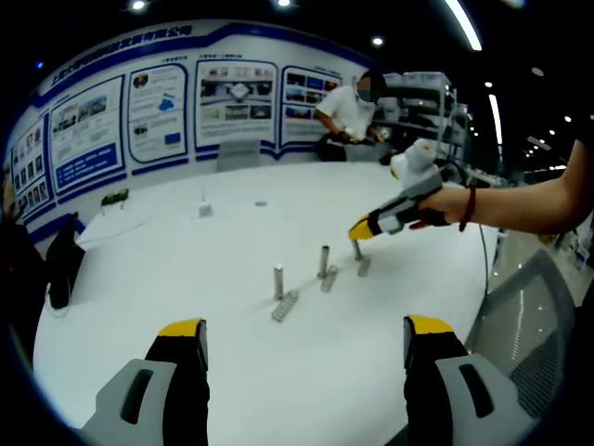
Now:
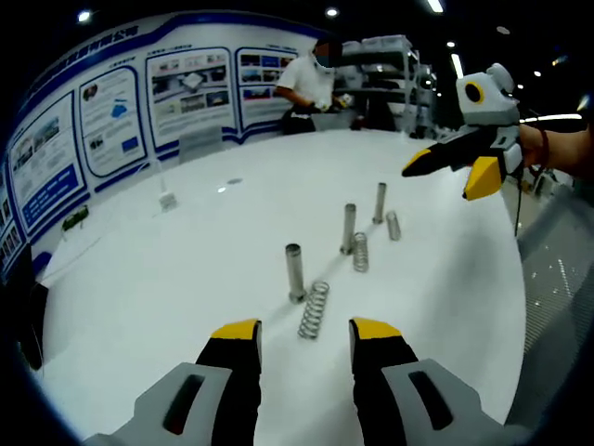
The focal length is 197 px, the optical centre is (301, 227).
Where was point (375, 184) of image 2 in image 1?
hidden
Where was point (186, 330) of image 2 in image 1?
[205, 301]
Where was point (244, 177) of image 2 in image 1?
[271, 201]
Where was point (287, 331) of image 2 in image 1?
[264, 314]
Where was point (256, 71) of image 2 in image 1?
[300, 91]
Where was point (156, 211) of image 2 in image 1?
[192, 215]
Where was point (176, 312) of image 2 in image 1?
[201, 290]
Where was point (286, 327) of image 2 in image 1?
[264, 312]
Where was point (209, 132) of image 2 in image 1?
[248, 143]
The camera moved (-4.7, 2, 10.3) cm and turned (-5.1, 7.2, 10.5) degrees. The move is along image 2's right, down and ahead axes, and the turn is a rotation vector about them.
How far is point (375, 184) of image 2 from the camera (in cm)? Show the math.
Same point in image 1: hidden, so can't triangulate
Depth by eye ≈ 39.0 cm
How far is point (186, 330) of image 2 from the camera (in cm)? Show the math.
Same point in image 1: (205, 301)
Lens distortion: too large to triangulate
Depth by eye ≈ 13.9 cm
